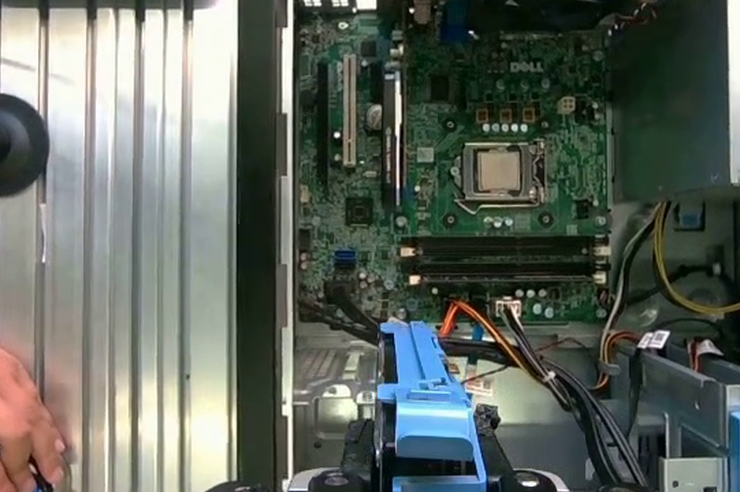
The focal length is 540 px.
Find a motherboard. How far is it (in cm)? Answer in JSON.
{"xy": [453, 176], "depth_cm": 42.3}
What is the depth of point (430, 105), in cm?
42.6
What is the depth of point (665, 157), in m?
0.354
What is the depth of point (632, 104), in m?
0.403
